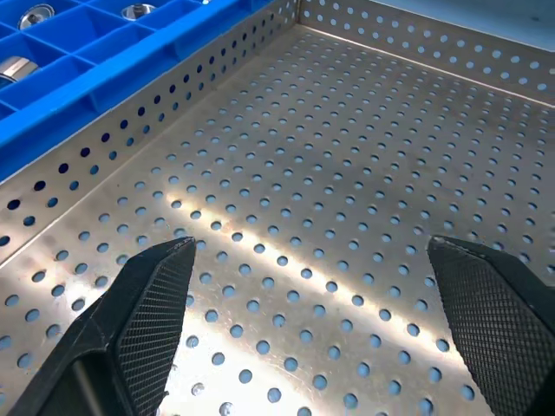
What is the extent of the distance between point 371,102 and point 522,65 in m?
0.165

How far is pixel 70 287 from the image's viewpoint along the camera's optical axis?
217 mm

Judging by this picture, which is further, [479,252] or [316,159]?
[316,159]

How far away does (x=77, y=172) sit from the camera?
239 mm

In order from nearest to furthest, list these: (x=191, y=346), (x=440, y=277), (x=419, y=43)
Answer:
(x=440, y=277) < (x=191, y=346) < (x=419, y=43)

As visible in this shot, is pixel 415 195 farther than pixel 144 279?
Yes

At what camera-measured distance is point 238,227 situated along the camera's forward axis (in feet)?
0.812

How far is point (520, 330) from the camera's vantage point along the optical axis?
65 millimetres

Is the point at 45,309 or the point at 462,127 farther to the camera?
the point at 462,127

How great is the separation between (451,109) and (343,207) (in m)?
0.177

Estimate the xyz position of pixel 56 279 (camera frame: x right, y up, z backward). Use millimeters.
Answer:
(-138, -47, -220)

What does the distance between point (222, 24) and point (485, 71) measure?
0.286m

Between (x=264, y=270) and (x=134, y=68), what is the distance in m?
0.175

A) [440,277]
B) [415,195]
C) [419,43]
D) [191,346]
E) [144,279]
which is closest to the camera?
[144,279]

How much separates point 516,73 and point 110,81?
39.2 centimetres

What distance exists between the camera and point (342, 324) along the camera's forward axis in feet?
0.687

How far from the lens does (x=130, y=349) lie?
62 mm

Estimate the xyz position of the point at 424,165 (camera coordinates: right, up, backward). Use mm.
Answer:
(131, 35, -293)

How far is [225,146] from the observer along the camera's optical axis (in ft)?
0.976

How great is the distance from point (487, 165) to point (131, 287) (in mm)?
318

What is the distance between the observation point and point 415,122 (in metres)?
0.327

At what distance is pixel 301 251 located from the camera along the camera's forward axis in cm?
23.7

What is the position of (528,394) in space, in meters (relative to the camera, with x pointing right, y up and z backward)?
(0.048, -0.035, -0.064)
